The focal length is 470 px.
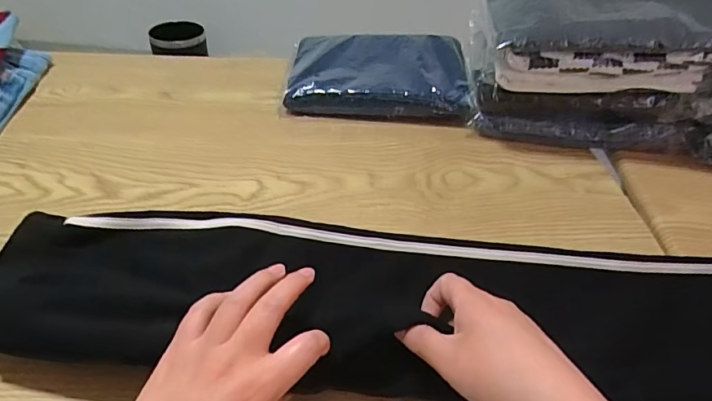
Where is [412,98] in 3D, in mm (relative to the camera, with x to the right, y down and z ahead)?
(74, -134, 614)

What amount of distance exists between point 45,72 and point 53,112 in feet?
0.37

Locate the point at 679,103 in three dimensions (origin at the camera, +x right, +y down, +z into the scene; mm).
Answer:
(388, -117, 562)

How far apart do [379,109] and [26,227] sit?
1.336 ft

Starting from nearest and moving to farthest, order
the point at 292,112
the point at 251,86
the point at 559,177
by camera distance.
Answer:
the point at 559,177, the point at 292,112, the point at 251,86

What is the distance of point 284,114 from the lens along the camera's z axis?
24.69 inches

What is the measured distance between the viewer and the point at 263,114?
2.053 ft

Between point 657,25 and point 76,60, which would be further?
point 76,60

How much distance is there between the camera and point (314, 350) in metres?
0.28

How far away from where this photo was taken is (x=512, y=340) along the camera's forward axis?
10.53 inches

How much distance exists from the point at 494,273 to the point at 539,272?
4.0 cm

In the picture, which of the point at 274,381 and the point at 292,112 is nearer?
the point at 274,381

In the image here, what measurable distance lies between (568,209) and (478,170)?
0.11 metres

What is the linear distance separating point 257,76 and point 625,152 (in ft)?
1.74

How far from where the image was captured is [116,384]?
0.33 meters

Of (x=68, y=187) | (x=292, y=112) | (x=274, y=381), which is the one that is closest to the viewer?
(x=274, y=381)

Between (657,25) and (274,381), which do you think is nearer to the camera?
(274,381)

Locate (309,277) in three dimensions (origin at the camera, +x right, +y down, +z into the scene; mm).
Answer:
(-31, 52, 318)

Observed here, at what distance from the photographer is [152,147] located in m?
0.56

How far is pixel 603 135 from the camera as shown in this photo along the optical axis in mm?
600

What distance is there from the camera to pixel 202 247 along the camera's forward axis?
0.39 meters

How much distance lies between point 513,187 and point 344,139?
21.1 cm

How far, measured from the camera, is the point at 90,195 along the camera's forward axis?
487mm
